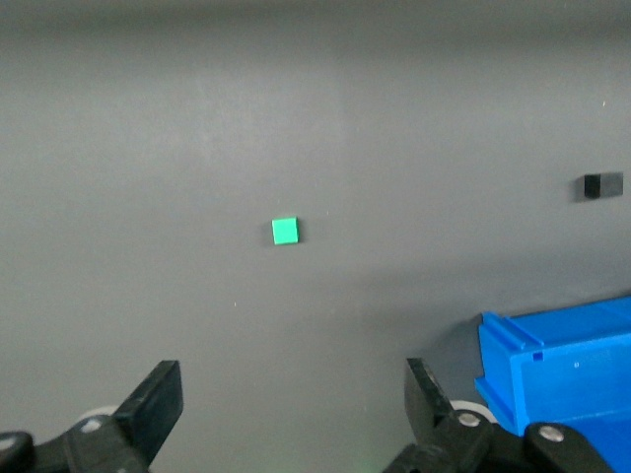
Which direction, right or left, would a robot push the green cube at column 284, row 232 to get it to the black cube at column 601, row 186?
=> right
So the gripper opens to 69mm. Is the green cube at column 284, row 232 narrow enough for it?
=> yes
